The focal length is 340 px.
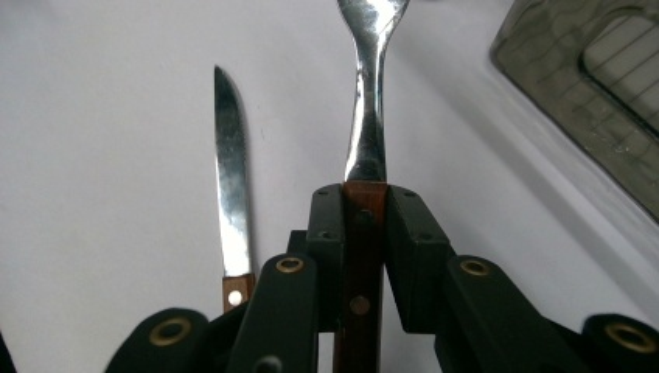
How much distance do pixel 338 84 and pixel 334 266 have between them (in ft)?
0.387

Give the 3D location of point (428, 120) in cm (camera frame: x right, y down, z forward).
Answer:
(4.7, -3.1, 16.0)

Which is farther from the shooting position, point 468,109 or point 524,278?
point 468,109

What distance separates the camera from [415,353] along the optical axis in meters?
0.137

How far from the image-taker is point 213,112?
0.568 ft

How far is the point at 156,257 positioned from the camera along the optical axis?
0.157 metres

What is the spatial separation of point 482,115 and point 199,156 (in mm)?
137

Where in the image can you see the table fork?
(366, 100)

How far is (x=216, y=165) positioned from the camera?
165mm

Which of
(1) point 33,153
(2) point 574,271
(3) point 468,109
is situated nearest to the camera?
(2) point 574,271

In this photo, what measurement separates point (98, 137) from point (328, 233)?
164mm

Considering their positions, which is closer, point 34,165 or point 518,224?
point 518,224

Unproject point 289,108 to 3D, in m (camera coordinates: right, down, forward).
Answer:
(-0.020, -0.039, 0.168)

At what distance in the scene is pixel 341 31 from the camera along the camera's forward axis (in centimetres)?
17.6

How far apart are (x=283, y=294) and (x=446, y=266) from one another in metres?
0.034

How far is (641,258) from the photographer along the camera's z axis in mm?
135

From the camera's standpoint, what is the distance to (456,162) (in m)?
0.153

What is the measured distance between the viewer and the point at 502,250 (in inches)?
5.57
